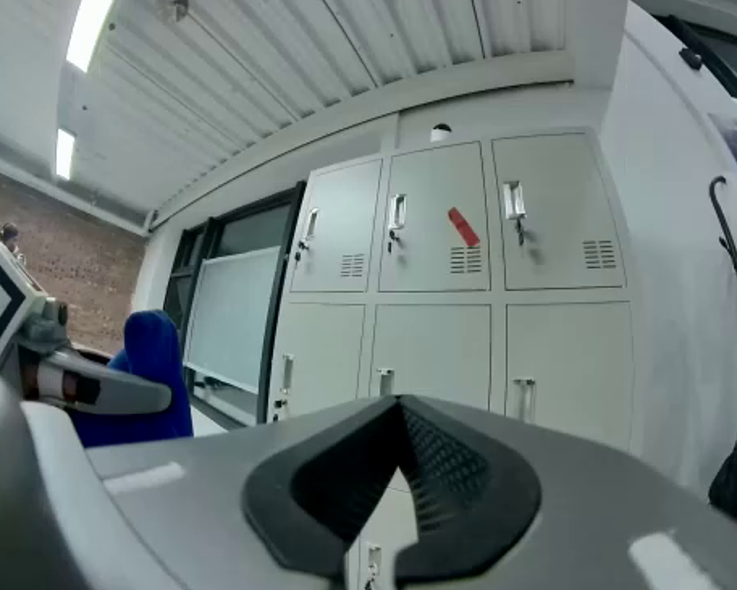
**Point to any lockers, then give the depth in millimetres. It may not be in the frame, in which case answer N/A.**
(445, 273), 504 mm

